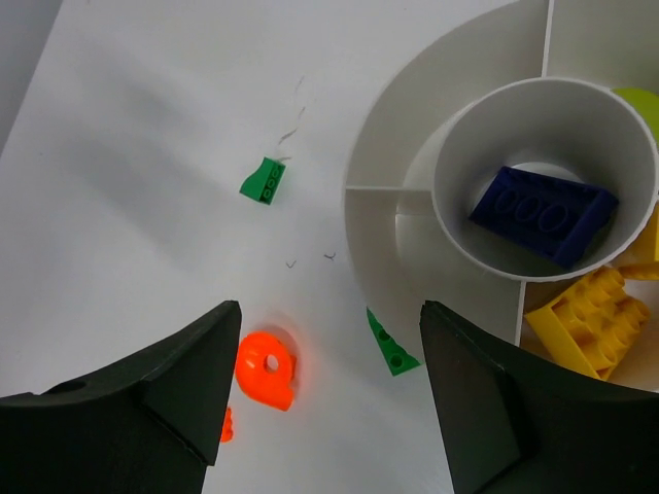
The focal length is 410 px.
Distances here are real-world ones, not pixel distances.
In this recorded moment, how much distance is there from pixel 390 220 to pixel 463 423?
0.452 ft

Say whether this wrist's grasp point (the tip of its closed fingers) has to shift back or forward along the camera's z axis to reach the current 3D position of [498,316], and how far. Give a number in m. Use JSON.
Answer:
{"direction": "forward", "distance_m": 0.063}

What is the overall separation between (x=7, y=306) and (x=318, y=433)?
397 millimetres

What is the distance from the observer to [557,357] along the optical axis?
149 mm

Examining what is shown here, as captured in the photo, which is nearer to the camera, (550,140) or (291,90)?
(550,140)

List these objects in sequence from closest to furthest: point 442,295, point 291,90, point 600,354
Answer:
point 600,354
point 442,295
point 291,90

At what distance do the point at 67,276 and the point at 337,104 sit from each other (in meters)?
0.322

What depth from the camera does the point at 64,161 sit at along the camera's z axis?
0.419 m

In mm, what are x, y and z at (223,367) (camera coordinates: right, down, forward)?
(-36, 37, 127)

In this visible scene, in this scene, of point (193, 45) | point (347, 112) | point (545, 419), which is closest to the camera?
point (545, 419)

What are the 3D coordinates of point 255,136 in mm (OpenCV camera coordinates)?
(-63, -90, 314)

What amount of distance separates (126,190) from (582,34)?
0.365 metres

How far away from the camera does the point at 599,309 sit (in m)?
0.156

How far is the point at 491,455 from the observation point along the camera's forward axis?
3.35 inches

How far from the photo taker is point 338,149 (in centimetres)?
28.3

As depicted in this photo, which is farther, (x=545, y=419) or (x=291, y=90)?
(x=291, y=90)

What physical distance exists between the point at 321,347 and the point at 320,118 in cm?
16.2

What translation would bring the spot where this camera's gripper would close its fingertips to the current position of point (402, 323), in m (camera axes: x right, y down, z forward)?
(0.030, 0.008, 0.021)

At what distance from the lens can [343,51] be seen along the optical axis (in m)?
0.287

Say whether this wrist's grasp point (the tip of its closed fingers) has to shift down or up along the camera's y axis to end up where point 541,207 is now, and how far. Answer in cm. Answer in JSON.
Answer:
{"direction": "up", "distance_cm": 4.0}

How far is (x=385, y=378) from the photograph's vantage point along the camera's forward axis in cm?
25.7

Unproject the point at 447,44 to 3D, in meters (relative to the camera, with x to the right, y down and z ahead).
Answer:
(0.045, -0.085, 0.165)

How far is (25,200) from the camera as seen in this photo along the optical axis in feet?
1.459

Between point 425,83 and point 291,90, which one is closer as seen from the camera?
point 425,83

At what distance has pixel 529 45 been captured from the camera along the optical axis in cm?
17.1

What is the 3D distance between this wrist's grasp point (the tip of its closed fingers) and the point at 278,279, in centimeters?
15.3

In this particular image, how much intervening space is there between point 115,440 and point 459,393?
8.0 cm
